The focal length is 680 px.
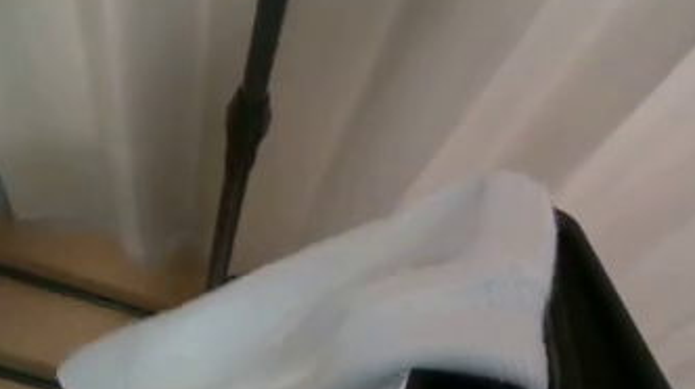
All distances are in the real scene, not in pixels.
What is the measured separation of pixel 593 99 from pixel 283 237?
699mm

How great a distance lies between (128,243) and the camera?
4.354 feet

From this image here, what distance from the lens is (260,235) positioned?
1257 mm

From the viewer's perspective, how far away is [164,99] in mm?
987

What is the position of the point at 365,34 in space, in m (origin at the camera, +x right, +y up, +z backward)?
(0.026, 0.189, -0.839)

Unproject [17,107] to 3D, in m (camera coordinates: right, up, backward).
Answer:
(-0.448, 0.117, -1.050)

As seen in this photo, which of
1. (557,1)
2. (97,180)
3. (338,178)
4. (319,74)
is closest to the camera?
(557,1)

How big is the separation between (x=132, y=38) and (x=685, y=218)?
2.363ft

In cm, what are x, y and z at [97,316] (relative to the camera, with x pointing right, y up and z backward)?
(-43.3, -22.0, -128.4)

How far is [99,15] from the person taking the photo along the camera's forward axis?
0.835m

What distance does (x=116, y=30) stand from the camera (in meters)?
0.821

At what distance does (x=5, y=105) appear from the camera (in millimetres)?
1037

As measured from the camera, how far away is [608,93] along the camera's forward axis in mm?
713

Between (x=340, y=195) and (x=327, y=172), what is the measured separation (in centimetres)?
4.1

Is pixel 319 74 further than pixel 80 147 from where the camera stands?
No

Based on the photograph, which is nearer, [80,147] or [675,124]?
[675,124]

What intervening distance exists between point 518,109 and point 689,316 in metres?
0.559

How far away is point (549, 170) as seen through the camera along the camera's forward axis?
0.841 m

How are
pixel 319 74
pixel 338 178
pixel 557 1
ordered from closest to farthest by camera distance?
pixel 557 1
pixel 319 74
pixel 338 178

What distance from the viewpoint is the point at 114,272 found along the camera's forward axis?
1332 millimetres

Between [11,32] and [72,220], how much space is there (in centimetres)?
51.2

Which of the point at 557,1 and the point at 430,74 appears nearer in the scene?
the point at 557,1

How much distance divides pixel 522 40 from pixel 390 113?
256mm
